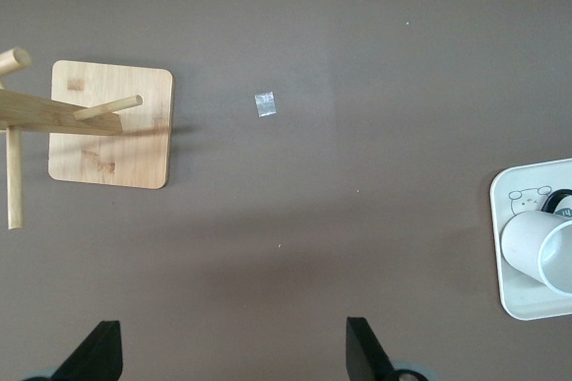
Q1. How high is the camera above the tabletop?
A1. The camera is at 52.8 cm.

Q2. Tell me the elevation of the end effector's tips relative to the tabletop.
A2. The tips are 37.0 cm up.

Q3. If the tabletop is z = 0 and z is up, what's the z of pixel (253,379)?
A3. It's 0.0 cm up.

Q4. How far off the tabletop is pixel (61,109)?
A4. Its height is 16.5 cm.

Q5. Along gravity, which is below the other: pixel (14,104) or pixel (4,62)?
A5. It's pixel (14,104).

